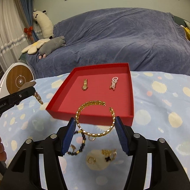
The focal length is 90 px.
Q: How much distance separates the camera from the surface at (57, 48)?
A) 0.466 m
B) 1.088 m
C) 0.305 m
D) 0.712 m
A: B)
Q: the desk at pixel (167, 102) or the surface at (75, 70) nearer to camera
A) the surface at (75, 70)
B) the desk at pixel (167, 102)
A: B)
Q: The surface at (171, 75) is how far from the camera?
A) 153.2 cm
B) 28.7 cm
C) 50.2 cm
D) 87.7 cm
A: B)
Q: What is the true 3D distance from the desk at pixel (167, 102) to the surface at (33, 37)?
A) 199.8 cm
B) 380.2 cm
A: A)
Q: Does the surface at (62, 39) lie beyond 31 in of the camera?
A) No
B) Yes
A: B)
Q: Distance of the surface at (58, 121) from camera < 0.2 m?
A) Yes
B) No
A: B)
